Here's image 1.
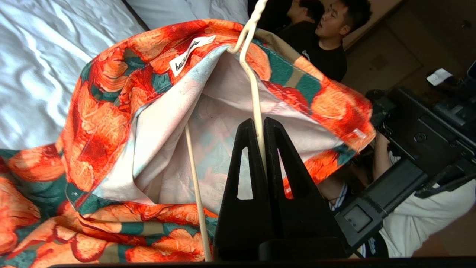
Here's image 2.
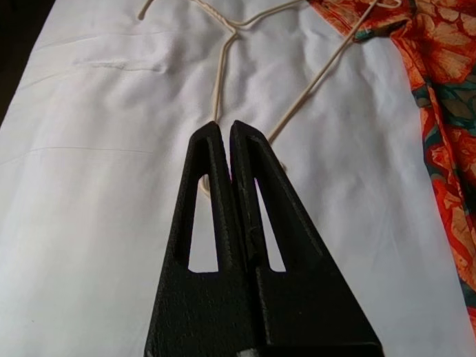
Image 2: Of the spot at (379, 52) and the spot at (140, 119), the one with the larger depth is the spot at (379, 52).
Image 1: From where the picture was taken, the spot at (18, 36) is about 0.46 metres away.
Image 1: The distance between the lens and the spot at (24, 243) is 0.26 metres.
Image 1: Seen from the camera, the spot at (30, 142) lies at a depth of 0.35 metres.
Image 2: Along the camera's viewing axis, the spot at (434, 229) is 0.36 metres out.
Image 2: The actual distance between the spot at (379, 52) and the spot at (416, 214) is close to 0.20 metres.
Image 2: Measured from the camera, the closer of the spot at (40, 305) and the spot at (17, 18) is the spot at (40, 305).
